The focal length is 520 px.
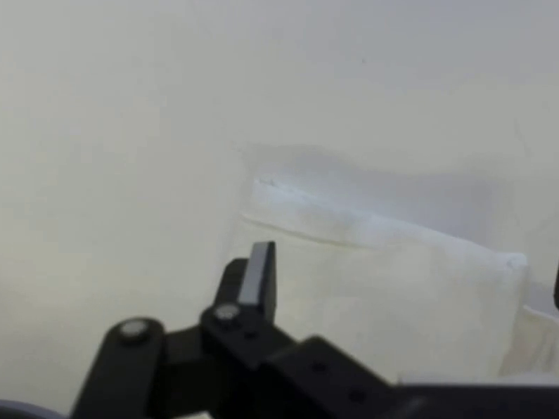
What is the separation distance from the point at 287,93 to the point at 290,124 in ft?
0.053

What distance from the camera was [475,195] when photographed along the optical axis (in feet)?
0.869

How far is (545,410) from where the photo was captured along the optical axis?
0.285 feet

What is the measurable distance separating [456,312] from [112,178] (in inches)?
8.38

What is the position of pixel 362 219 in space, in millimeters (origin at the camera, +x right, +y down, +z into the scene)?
(46, 6, 282)

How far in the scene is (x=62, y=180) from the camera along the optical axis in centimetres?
32.5

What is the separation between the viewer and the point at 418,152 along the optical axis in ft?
0.877

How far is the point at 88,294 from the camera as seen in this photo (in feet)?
1.117

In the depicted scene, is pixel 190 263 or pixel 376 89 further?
pixel 190 263

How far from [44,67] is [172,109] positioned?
0.081 m

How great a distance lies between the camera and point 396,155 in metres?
0.271

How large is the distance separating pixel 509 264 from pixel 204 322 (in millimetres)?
204

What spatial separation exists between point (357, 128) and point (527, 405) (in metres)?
0.200

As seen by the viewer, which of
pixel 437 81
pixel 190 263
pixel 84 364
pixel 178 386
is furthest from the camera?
pixel 84 364

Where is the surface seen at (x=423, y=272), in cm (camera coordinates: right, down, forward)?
(7.9, 3.4, 27.7)

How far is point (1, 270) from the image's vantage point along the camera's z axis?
354 mm

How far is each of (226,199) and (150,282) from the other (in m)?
0.076

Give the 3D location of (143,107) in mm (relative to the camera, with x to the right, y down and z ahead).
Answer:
(-77, -58, 300)

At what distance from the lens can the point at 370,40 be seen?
261 mm

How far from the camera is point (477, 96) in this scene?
0.254m

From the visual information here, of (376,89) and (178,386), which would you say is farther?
(376,89)

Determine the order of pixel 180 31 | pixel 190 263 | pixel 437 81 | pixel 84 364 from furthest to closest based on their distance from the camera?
pixel 84 364 → pixel 190 263 → pixel 180 31 → pixel 437 81
